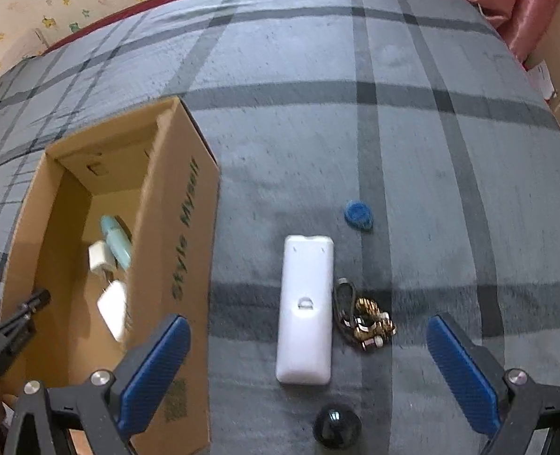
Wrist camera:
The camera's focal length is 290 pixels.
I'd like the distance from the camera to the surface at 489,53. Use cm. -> I'd say 37.7 centimeters.
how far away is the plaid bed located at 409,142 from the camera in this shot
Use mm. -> The depth is 313 millimeters.
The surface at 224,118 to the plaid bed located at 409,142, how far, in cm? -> Straight line: 24.5 centimeters.
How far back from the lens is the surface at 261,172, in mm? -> It's about 322 millimeters away.
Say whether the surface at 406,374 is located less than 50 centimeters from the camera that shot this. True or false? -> true
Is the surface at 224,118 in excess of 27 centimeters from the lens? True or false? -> true
